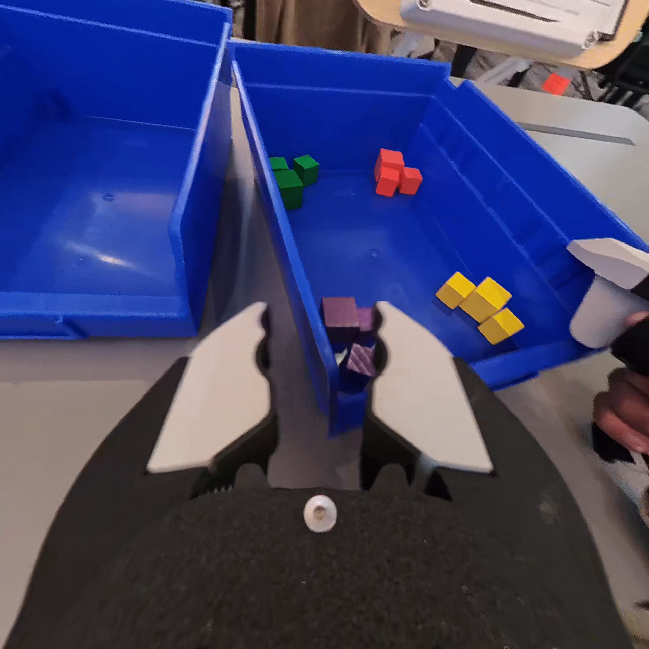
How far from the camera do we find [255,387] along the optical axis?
8.0 centimetres

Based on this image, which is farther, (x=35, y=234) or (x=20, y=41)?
(x=20, y=41)

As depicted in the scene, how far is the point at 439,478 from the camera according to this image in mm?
60

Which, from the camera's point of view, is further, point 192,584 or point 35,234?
point 35,234

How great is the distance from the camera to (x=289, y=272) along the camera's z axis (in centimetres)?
14.4

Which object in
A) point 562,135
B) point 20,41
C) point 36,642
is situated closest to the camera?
point 36,642

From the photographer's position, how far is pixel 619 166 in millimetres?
460

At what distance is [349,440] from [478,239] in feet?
0.718

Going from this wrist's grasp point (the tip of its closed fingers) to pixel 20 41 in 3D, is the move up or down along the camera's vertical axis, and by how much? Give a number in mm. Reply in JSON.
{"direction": "up", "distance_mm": 243}

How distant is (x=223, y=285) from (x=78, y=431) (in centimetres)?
13.0

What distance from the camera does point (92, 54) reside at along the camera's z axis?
25.6 centimetres

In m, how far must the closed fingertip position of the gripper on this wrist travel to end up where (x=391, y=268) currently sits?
0.141

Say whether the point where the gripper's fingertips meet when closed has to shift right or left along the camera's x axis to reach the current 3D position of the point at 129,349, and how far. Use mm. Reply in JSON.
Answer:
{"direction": "left", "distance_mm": 132}

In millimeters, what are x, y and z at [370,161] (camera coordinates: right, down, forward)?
(55, -195, 325)

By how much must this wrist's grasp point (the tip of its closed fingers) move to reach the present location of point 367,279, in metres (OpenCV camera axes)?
(0.041, -0.032, 0.106)

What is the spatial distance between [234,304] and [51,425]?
0.128 metres

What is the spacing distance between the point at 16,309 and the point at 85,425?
0.073 m

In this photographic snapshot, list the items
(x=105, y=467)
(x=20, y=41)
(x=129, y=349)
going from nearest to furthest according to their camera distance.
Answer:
(x=105, y=467)
(x=129, y=349)
(x=20, y=41)

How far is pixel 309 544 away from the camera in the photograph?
0.149ft

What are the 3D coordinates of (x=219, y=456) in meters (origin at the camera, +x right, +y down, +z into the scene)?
(-0.024, 0.030, 0.062)

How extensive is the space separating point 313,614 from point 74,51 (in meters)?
0.430

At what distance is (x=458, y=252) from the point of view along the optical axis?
28.1 centimetres

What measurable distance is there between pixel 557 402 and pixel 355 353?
0.175 metres

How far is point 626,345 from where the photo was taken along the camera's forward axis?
0.153 metres

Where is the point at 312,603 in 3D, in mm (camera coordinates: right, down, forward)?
(-2, 40, 39)

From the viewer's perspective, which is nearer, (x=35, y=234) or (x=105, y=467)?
(x=105, y=467)

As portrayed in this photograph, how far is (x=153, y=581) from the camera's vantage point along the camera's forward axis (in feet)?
0.136
